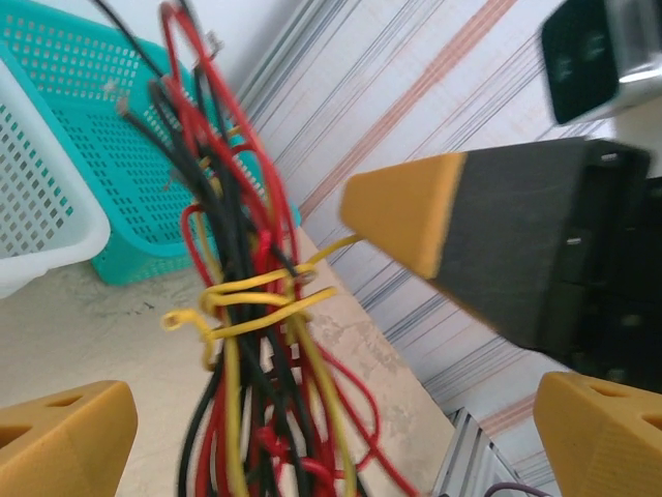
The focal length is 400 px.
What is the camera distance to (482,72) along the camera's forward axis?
2.079 ft

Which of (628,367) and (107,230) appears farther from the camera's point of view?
(107,230)

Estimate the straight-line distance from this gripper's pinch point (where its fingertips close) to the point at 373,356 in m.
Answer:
0.564

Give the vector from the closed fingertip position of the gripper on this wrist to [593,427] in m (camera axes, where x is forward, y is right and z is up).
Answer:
(-0.021, 0.048, 0.001)

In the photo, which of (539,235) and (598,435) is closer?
(598,435)

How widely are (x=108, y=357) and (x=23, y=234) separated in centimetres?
12.6

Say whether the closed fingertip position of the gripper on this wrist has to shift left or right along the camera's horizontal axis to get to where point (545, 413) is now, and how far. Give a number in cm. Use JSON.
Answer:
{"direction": "right", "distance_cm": 4.8}

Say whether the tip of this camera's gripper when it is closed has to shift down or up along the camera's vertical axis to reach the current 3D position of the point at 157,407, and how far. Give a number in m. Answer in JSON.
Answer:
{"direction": "down", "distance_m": 0.111}

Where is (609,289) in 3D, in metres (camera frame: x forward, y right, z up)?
(0.111, 0.079, -0.012)

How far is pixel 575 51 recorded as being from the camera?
0.140 metres

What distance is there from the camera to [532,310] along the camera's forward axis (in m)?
0.108

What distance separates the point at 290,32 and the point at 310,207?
1.100 ft

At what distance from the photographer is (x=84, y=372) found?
13.25 inches

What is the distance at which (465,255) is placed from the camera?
0.358 feet

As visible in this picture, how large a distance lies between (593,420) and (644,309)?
1.74 inches

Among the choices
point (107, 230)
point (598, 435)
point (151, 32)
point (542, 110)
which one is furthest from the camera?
point (151, 32)

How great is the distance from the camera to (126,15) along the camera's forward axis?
0.599 meters

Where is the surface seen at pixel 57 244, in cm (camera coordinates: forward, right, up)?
(32.1, -21.6, 0.1)

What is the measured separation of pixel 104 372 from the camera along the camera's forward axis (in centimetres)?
34.8

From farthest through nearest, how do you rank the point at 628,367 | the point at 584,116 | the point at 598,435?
the point at 584,116 > the point at 628,367 > the point at 598,435

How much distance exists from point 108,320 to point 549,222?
0.389 m

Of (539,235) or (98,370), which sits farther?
(98,370)

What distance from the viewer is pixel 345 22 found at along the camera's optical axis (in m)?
0.726

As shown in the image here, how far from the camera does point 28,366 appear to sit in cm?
31.2

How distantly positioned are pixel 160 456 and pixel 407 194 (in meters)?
0.333

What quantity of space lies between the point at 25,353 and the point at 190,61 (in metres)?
0.604

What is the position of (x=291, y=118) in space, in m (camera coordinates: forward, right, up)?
(0.806, -0.071, 0.254)
